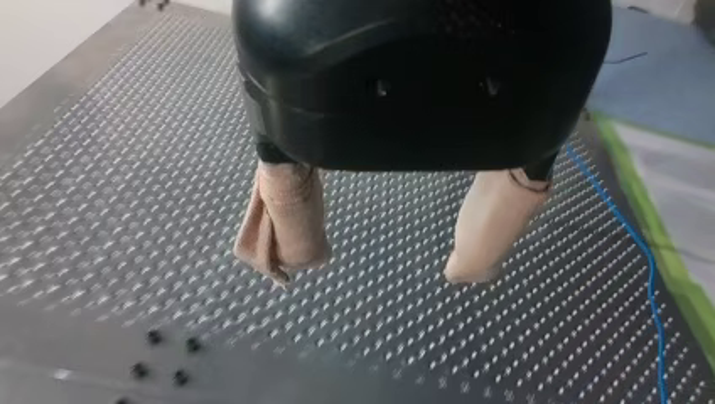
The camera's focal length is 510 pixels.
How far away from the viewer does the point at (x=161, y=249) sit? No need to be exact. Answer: About 470 mm.
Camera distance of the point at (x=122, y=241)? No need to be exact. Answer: About 466 mm from the camera.
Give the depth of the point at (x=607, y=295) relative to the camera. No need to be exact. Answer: 574 mm, roughly.
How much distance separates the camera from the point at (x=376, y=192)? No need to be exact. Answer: The depth is 612 mm.
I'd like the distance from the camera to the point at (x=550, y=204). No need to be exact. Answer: Close to 683 mm.
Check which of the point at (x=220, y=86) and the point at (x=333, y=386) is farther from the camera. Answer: Probably the point at (x=220, y=86).
